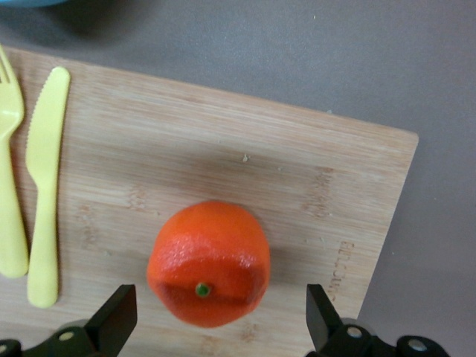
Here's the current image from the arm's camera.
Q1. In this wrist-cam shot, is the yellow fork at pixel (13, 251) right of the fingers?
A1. no

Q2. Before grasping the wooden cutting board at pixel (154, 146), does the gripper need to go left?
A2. yes

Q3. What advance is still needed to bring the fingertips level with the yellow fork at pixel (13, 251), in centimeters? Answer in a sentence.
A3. In the pointing direction, the distance still to close between the jaws and the yellow fork at pixel (13, 251) is 3.9 centimeters.

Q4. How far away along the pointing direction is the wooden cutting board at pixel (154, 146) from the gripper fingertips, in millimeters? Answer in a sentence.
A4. The forward offset of the wooden cutting board at pixel (154, 146) from the gripper's fingertips along the gripper's pointing direction is 36 millimeters.

